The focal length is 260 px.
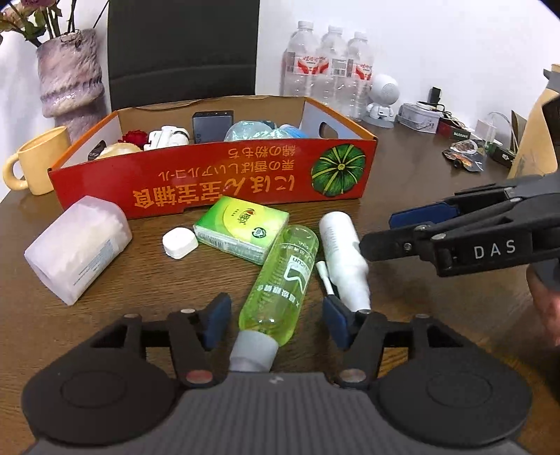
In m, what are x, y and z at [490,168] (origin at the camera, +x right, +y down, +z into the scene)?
(0.528, -0.170, 0.473)

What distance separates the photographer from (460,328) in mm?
157

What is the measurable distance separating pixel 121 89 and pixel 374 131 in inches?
20.03

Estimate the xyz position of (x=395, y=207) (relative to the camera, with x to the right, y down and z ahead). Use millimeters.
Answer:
(134, -34, 277)

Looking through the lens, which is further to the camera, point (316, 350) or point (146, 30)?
point (146, 30)

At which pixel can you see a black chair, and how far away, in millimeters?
[182,49], 315 millimeters

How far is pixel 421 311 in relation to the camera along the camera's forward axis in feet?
0.558

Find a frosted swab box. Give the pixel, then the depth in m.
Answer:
[77,247], 0.151 m

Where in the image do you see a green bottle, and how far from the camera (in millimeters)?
(280, 280), 144 millimeters

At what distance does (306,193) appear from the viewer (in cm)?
25.9

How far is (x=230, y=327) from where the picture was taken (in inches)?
6.14

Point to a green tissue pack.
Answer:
(240, 227)

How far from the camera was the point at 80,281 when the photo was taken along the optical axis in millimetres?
151

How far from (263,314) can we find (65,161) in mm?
252

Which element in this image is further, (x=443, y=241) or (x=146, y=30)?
(x=146, y=30)

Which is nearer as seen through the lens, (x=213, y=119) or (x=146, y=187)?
(x=146, y=187)

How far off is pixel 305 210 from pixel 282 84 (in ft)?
1.320

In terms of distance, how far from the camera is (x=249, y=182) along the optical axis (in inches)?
9.26

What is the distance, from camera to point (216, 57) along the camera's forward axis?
1.121 feet

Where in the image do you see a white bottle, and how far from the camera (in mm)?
(342, 252), 179 mm

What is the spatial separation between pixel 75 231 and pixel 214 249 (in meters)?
0.117

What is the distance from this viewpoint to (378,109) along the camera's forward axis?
553mm

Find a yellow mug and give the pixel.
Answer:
(39, 161)
